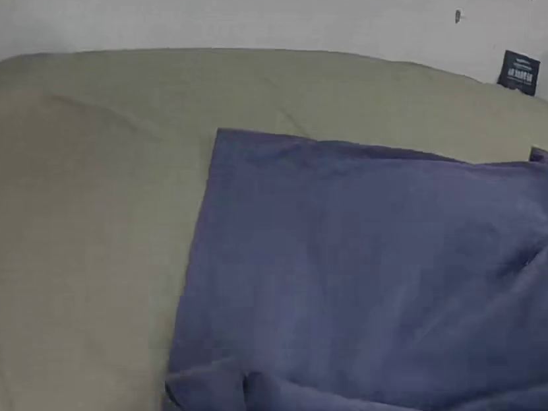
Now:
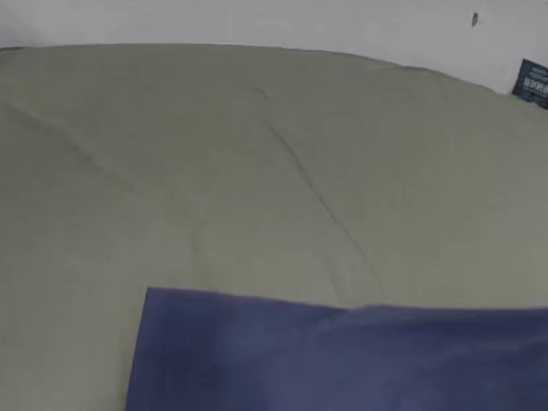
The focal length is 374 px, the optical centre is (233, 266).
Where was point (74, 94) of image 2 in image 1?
[109, 85]
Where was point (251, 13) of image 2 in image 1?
[255, 19]
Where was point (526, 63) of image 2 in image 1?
[509, 54]
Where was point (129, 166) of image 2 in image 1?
[166, 131]
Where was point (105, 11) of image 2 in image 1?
[125, 20]
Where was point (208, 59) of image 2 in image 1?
[220, 58]
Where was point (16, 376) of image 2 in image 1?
[91, 257]
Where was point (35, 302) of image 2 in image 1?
[104, 213]
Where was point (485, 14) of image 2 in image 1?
[467, 11]
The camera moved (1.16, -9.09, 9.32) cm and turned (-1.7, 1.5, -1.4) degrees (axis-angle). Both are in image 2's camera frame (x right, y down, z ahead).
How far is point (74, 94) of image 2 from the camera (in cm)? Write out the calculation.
Same point in image 1: (109, 85)
Lens distortion: too large to triangulate
Depth ≈ 51.8 cm
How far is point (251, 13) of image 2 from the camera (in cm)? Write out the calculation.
Same point in image 1: (255, 19)
Lens distortion: too large to triangulate
Depth ≈ 80.3 cm
